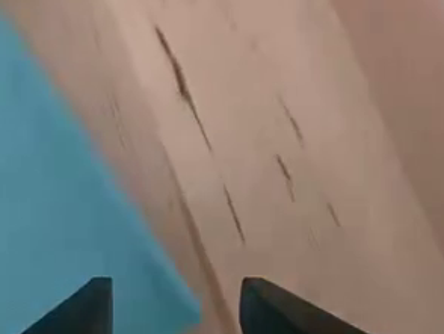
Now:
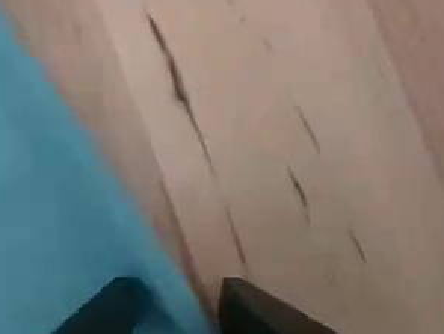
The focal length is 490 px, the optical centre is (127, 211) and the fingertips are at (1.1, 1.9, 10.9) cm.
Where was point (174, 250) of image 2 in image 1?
[184, 225]
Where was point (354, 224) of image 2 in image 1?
[332, 201]
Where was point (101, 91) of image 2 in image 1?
[118, 88]
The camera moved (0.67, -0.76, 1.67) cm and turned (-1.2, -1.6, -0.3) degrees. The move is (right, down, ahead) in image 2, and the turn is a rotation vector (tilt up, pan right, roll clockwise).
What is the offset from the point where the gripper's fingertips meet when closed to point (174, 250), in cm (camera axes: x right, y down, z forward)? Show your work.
Same point in image 1: (184, 225)
Lens distortion: small
With the camera's turn undone = (184, 225) rotated by (1.2, 1.6, 0.3) degrees = (198, 215)
Disparity in y = 215 − 250 = -35 px
Pixels from centre = 215 − 211 = 4 px
Depth = (focal length × move down − pixels from centre × move ahead) ÷ disparity = (490 × (-0.76) − 4 × 1.67) ÷ (-35) = (-372.4 − 6.68) ÷ (-35) = -379.08 ÷ (-35) = 10.8 cm
Right of the camera = (x − centre x) × depth ÷ focal length = (174 − 127) × 10.8 ÷ 490 = 1.0 cm
Down from the camera = (y − centre y) × depth ÷ focal length = (250 − 211) × 10.8 ÷ 490 = 0.9 cm
Offset = (right, down, depth) − fingertips = (1.0, 0.9, 10.8) − (1.1, 1.9, 10.9) = (-0.1, -1.0, -0.1) cm
Between the fingers? yes
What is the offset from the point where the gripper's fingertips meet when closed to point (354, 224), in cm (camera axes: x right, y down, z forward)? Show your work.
Same point in image 1: (332, 201)
Lens distortion: small
With the camera's turn undone = (332, 201) rotated by (1.2, 1.6, 0.3) degrees = (348, 192)
Disparity in y = 192 − 224 = -32 px
Pixels from centre = 192 − 211 = -19 px
Depth = (focal length × move down − pixels from centre × move ahead) ÷ disparity = (490 × (-0.76) − (-19) × 1.67) ÷ (-32) = (-372.4 − (-31.73)) ÷ (-32) = -340.67 ÷ (-32) = 10.6 cm
Right of the camera = (x − centre x) × depth ÷ focal length = (354 − 127) × 10.6 ÷ 490 = 4.9 cm
Down from the camera = (y − centre y) × depth ÷ focal length = (224 − 211) × 10.6 ÷ 490 = 0.3 cm
Offset = (right, down, depth) − fingertips = (4.9, 0.3, 10.6) − (1.1, 1.9, 10.9) = (3.8, -1.6, -0.3) cm
Between the fingers? maybe
